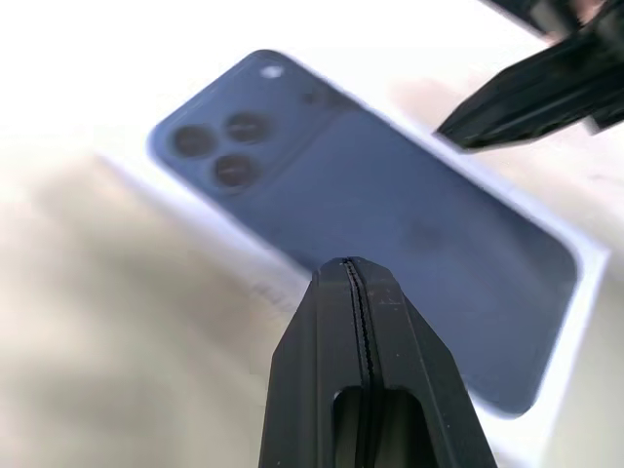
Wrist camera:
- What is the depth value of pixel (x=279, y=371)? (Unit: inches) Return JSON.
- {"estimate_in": 2.5}
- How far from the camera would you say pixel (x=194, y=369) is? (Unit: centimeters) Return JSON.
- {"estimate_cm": 11.7}
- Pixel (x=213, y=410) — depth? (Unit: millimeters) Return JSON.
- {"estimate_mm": 114}
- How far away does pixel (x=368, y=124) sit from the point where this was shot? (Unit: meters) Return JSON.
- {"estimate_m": 0.139}
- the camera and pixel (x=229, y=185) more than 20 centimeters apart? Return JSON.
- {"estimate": false}
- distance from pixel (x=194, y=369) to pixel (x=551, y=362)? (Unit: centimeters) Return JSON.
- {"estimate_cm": 10.6}
